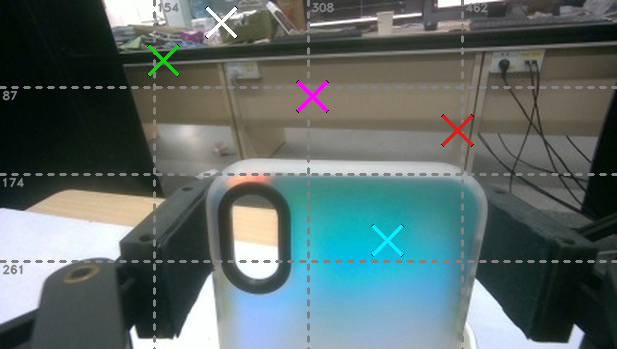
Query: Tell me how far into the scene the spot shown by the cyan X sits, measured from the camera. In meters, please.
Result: approx. 0.07 m
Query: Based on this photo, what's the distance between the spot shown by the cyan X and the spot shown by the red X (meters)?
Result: approx. 1.56 m
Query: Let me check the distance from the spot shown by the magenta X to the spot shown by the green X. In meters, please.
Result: approx. 0.70 m
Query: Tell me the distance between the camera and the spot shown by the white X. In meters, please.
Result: approx. 1.55 m
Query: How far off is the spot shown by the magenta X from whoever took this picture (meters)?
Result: approx. 1.55 m
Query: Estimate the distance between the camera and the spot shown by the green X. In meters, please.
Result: approx. 1.43 m
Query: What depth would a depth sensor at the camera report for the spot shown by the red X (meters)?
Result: approx. 1.47 m
